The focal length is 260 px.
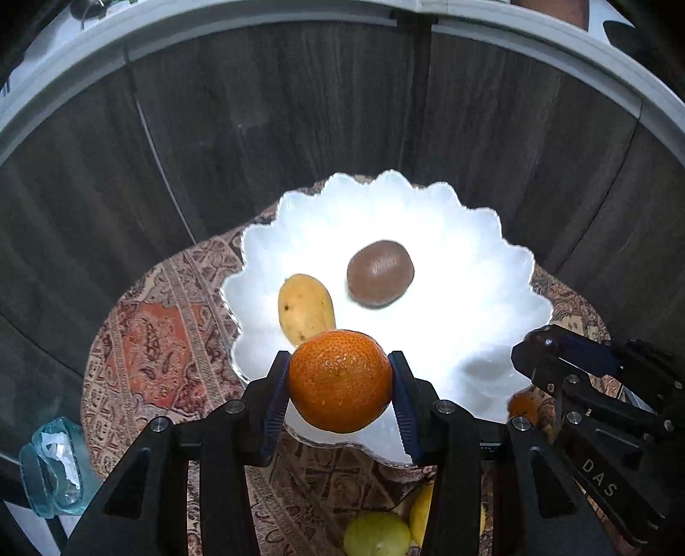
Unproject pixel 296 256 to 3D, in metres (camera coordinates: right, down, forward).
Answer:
(-0.044, -0.034, 0.262)

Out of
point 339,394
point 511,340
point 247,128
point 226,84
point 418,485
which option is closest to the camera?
point 339,394

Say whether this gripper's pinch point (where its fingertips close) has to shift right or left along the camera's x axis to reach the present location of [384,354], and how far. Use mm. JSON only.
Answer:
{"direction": "right", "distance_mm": 19}

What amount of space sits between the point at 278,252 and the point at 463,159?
36.2cm

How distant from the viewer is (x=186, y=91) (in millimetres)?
204

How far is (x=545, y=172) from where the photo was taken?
0.27 metres

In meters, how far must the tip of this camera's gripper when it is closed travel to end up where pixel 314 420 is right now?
0.04

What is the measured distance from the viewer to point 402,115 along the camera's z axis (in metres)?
0.42

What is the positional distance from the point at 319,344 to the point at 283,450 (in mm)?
138

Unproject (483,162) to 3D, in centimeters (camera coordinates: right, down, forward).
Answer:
(23.8, -21.3, 35.3)

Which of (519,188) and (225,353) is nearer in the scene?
(225,353)

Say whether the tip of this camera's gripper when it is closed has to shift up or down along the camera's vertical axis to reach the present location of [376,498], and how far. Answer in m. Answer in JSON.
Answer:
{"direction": "down", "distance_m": 0.129}

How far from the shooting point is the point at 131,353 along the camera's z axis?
0.22 metres

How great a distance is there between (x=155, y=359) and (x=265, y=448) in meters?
0.23

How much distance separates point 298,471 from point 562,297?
37.0 centimetres

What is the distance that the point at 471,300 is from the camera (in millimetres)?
251

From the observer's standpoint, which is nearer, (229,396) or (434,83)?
(229,396)

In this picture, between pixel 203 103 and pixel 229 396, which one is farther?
pixel 203 103

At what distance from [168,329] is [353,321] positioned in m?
0.20

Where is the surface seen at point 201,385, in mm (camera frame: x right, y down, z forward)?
(-129, 89, 209)

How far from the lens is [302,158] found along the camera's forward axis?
1.255 ft

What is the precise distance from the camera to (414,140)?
452 mm

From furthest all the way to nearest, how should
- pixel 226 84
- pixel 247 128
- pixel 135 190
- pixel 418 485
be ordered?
pixel 247 128
pixel 135 190
pixel 226 84
pixel 418 485

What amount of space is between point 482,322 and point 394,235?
0.14m

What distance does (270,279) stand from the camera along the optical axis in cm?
23.4

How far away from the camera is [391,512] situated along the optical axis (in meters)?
0.15

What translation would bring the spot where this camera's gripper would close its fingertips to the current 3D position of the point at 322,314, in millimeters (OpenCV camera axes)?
(-14, -15, 84)
